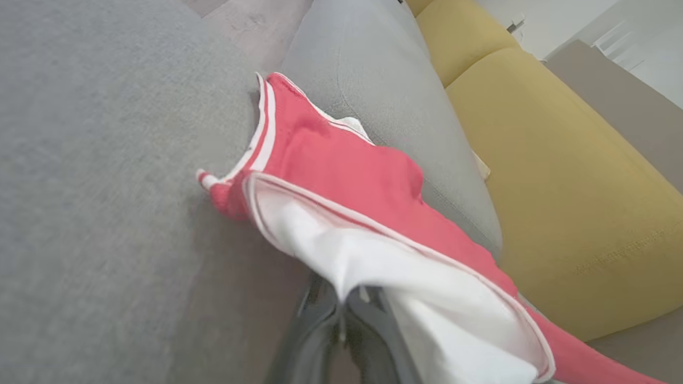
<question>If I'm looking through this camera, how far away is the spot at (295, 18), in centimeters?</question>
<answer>178.5 centimeters</answer>
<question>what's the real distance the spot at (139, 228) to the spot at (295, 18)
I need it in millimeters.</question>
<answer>1851 millimeters</answer>
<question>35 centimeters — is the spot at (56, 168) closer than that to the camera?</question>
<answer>Yes</answer>
